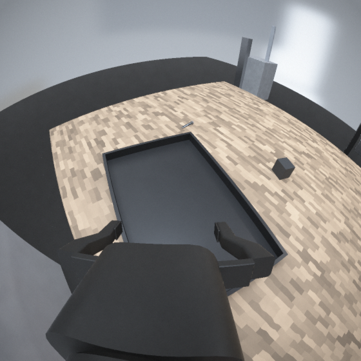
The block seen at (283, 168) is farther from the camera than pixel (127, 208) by 4.3 centimetres.
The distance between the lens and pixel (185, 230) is 23.3 centimetres.
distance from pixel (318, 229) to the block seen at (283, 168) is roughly 12.9 centimetres
